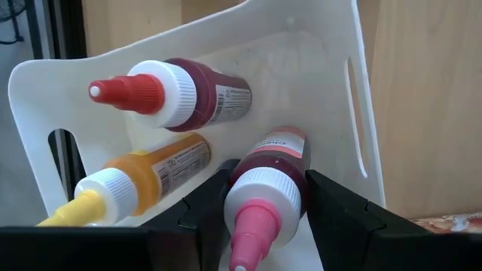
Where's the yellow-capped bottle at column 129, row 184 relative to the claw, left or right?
left
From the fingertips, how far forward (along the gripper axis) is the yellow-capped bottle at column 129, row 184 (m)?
0.010 metres
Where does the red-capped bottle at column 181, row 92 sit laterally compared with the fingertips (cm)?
3.4 centimetres to the left
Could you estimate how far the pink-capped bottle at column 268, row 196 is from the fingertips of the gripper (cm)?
2.9 centimetres
